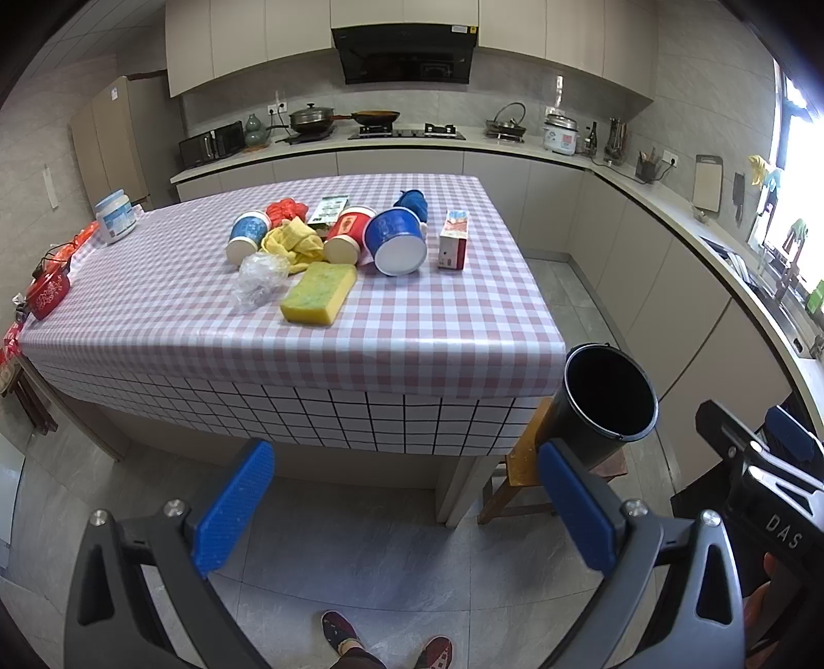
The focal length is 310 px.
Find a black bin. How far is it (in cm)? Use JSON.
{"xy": [605, 405], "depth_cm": 65.4}
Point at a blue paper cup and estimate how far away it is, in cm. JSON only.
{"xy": [393, 238], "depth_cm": 36.5}
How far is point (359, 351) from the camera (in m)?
0.329
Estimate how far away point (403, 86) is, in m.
1.697
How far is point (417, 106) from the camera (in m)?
1.817
